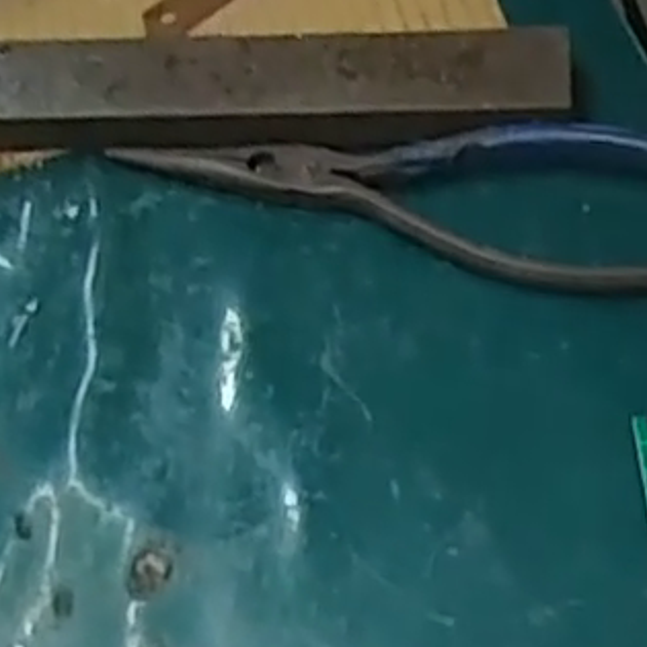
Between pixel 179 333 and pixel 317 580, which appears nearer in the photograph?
pixel 317 580

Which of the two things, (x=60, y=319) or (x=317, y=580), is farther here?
(x=60, y=319)

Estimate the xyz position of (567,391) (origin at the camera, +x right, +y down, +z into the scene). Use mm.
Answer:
(57, 16, 293)

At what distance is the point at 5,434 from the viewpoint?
310 mm

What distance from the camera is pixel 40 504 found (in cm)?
29.6

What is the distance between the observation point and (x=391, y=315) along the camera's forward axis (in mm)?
314

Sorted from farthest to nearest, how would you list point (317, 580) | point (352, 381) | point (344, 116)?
point (344, 116) > point (352, 381) > point (317, 580)

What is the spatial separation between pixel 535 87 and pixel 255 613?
15.2 cm

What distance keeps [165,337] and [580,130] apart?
119 millimetres

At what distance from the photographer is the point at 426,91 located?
33.5cm

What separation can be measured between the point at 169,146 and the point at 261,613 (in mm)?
138

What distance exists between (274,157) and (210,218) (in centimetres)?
2.4

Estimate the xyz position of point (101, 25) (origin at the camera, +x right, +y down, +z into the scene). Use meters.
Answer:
(-0.068, -0.092, 0.393)

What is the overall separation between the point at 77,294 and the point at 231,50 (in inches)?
3.18

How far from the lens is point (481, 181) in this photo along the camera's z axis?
0.332 m

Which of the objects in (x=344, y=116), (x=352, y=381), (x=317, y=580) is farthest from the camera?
(x=344, y=116)

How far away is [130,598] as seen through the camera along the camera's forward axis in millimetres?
280

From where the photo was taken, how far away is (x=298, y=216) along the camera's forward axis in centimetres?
33.6

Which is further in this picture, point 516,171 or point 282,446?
point 516,171

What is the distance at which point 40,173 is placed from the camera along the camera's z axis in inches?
14.22

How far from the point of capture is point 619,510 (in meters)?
0.272

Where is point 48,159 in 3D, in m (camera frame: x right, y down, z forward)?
(-0.077, -0.046, 0.363)

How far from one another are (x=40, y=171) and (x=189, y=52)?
5.4cm
